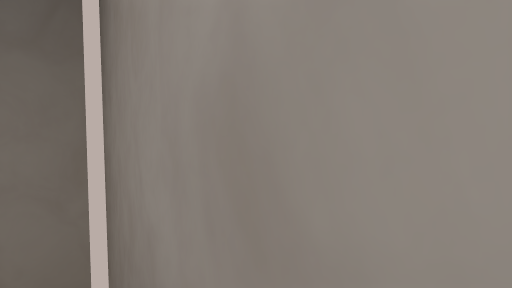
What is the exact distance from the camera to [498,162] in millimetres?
153

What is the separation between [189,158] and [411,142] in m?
0.441

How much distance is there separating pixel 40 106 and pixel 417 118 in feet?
8.961

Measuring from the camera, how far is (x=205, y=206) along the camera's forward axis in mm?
518

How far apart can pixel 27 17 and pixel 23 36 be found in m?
0.139

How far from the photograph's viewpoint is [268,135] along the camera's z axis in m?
0.339

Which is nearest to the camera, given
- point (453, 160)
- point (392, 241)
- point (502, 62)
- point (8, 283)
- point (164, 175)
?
point (502, 62)

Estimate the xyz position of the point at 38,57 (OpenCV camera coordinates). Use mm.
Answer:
(-1510, -601, 2422)

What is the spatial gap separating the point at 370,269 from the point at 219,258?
28.6 cm

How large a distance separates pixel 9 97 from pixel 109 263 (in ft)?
4.319

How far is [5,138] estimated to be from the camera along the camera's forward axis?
2305 mm

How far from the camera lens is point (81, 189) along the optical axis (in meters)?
2.485

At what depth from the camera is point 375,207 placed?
21.8cm

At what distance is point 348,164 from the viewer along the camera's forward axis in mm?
239

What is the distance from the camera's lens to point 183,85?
0.607 m

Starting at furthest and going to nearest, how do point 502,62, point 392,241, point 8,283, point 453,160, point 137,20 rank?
point 8,283 > point 137,20 > point 392,241 > point 453,160 > point 502,62

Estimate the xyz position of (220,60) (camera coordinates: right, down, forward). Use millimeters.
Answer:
(-45, -107, 447)

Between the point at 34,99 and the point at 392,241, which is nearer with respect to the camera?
the point at 392,241

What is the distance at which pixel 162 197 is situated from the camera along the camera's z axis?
0.791m

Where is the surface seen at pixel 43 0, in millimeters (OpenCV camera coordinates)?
(-1499, -1012, 2460)

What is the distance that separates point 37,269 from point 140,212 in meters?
1.771

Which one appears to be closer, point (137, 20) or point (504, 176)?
point (504, 176)
